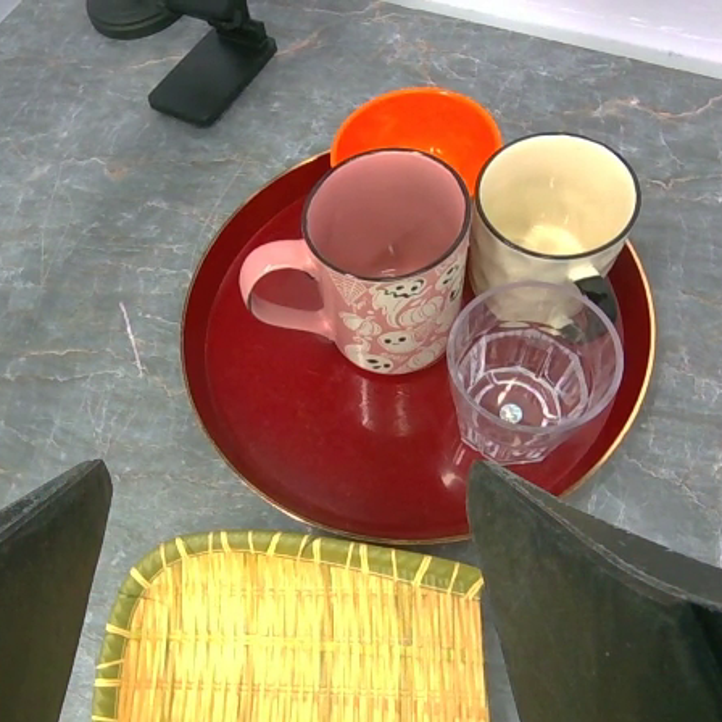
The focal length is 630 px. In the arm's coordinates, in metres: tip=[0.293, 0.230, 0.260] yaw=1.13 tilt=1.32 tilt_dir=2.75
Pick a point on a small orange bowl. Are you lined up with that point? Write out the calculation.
Small orange bowl: at (439, 121)
Spot straight below the gripper: (363, 600)
Gap right in the picture: about 0.074 m
Gap up in the picture: about 0.312 m
Picture right, in the arm's axes = (cos(yaw), sin(yaw)) = (cos(1.13), sin(1.13)) = (0.427, 0.904)
Picture up, in the arm's axes = (-sin(yaw), cos(yaw)) = (-0.904, 0.427)
Move = gap right * picture right + gap up * picture up = 0.074 * (0.427, 0.904) + 0.312 * (-0.904, 0.427) = (-0.250, 0.200) m
Goal = tip + move = (0.293, 0.230) + (-0.250, 0.200) = (0.043, 0.430) m
Distance to move = sqrt((-0.250)^2 + 0.200^2) = 0.320 m
Lined up (within 0.02 m)? 0.320 >= 0.02, so no
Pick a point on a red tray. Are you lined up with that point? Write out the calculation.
Red tray: at (356, 452)
Spot straight below the gripper: (363, 600)
Gap right in the picture: about -0.001 m
Gap up in the picture: about 0.093 m
Picture right, in the arm's axes = (cos(yaw), sin(yaw)) = (cos(1.13), sin(1.13)) = (0.427, 0.904)
Picture up, in the arm's axes = (-sin(yaw), cos(yaw)) = (-0.904, 0.427)
Move = gap right * picture right + gap up * picture up = -0.001 * (0.427, 0.904) + 0.093 * (-0.904, 0.427) = (-0.084, 0.039) m
Goal = tip + move = (0.293, 0.230) + (-0.084, 0.039) = (0.209, 0.269) m
Distance to move = sqrt((-0.084)^2 + 0.039^2) = 0.093 m
Lined up (within 0.02 m)? 0.093 >= 0.02, so no
